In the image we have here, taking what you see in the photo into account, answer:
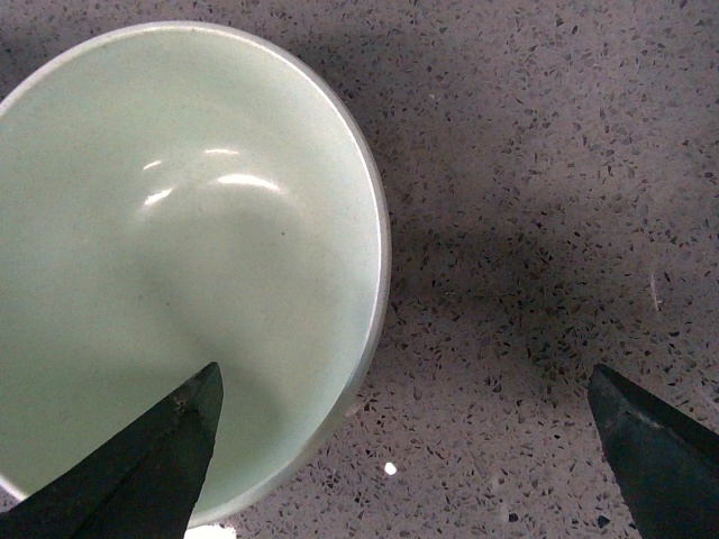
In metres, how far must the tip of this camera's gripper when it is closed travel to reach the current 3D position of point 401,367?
0.056

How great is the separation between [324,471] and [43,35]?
23.0cm

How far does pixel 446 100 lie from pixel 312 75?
0.241ft

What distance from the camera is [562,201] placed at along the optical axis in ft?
0.497

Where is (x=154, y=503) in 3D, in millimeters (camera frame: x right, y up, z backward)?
(-34, -38, -74)

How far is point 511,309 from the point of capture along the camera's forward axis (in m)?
0.150

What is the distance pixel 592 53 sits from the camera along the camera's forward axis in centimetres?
15.6

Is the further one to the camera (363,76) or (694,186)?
(363,76)

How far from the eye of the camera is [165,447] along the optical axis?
0.249 ft

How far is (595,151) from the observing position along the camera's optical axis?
15.1 centimetres

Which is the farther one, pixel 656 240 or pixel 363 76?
pixel 363 76

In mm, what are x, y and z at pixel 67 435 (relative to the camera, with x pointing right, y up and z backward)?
(-83, -46, -126)

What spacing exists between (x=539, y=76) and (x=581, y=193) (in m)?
0.045

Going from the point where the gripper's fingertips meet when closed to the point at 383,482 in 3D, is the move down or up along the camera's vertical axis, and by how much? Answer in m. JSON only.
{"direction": "down", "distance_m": 0.048}

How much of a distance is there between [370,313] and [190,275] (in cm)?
9.9

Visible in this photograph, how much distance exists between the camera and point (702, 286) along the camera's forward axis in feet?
0.459

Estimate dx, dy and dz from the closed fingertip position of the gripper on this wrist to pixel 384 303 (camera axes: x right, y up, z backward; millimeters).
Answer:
(-2, 16, 2)

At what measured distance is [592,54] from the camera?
0.156 meters

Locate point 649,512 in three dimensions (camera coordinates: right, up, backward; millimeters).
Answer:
(54, -45, -83)

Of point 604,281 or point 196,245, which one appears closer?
point 604,281

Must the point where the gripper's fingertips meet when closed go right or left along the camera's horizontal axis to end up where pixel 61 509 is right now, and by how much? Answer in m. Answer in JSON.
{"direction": "left", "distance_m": 0.048}

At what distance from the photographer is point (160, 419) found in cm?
7.9

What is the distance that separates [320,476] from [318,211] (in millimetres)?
94

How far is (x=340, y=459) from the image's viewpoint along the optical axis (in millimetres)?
156
